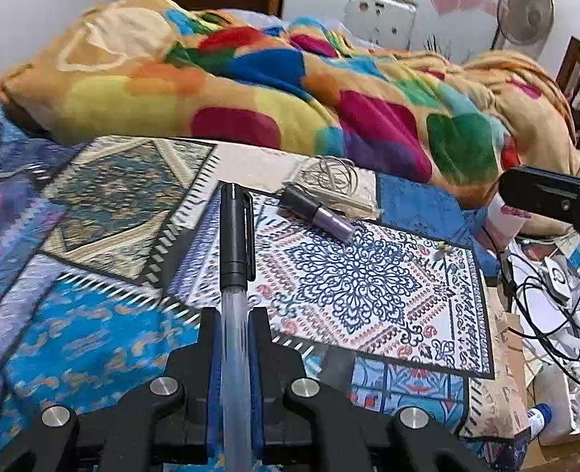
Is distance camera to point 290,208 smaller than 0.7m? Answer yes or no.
yes
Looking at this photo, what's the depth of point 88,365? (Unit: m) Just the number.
0.231
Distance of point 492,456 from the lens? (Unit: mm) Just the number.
259
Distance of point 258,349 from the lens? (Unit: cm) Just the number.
9.5
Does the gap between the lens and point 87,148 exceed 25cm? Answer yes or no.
yes
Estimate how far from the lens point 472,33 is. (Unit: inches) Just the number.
71.5
